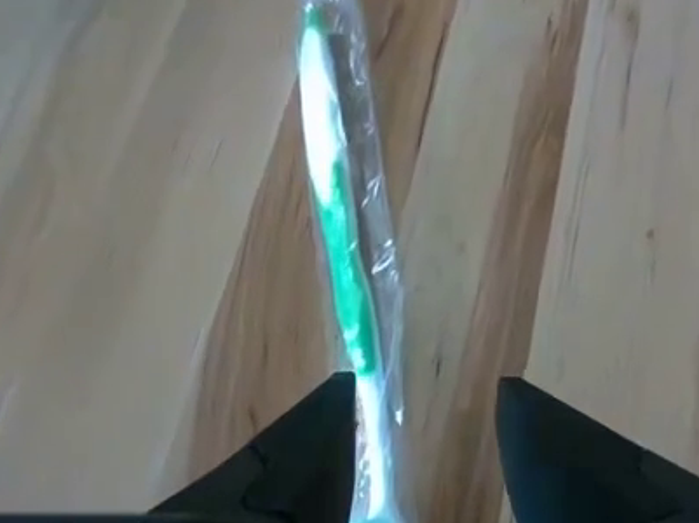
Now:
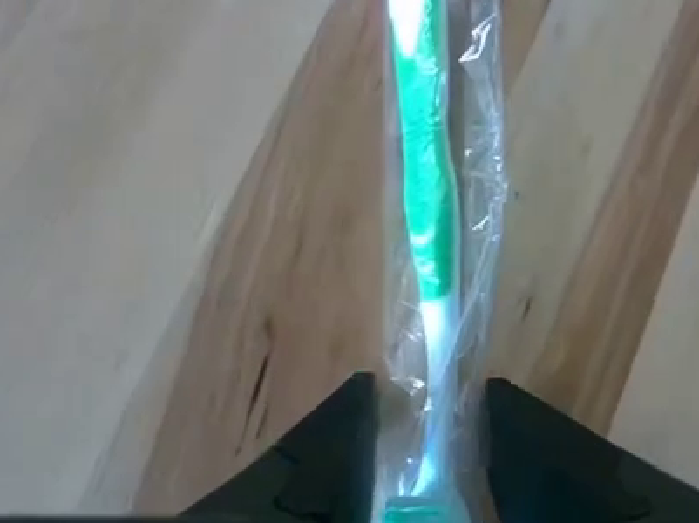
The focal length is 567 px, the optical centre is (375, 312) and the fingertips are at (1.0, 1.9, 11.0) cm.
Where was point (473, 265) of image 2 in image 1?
[388, 348]
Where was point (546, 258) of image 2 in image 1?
[445, 331]
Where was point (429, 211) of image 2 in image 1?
[353, 314]
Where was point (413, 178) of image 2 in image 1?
[340, 291]
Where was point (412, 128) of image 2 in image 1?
[335, 255]
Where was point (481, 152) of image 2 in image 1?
[383, 269]
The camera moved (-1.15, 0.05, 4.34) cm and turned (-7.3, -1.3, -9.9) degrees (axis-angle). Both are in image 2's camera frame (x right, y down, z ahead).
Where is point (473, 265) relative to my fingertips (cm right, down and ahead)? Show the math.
In image 1: (388, 348)
Lens distortion: small
With the camera's turn undone = (388, 348) rotated by (7.3, 1.3, 9.9) degrees = (401, 279)
Disparity in x = 401 - 473 = -72 px
Pixels from centre = 401 - 375 = 26 px
Depth = (focal length * move right - pixels from centre * move ahead) / disparity = (567 * (-1.15) - 26 * 4.34) / (-72) = (-652.05 - 112.84) / (-72) = -764.89 / (-72) = 10.6 cm
Right of the camera = (x - centre x) * depth / focal length = (473 - 375) * 10.6 / 567 = 1.8 cm
Down from the camera = (y - centre y) * depth / focal length = (265 - 312) * 10.6 / 567 = -0.9 cm
From the fingertips = (right, down, depth) - fingertips = (1.8, -0.9, 10.6) - (1.0, 1.9, 11.0) = (0.8, -2.8, -0.4) cm
Would closing now pinch that exact spot? no
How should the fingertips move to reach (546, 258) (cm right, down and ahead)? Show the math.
In image 1: (445, 331)
Lens distortion: small
With the camera's turn undone = (445, 331) rotated by (7.3, 1.3, 9.9) degrees = (460, 272)
Disparity in x = 460 - 546 = -86 px
Pixels from centre = 460 - 375 = 85 px
Depth = (focal length * move right - pixels from centre * move ahead) / disparity = (567 * (-1.15) - 85 * 4.34) / (-86) = (-652.05 - 368.9) / (-86) = -1020.95 / (-86) = 11.9 cm
Right of the camera = (x - centre x) * depth / focal length = (546 - 375) * 11.9 / 567 = 3.6 cm
Down from the camera = (y - centre y) * depth / focal length = (258 - 312) * 11.9 / 567 = -1.1 cm
From the fingertips = (right, down, depth) - fingertips = (3.6, -1.1, 11.9) - (1.0, 1.9, 11.0) = (2.6, -3.0, 0.9) cm
Would closing now pinch that exact spot? no
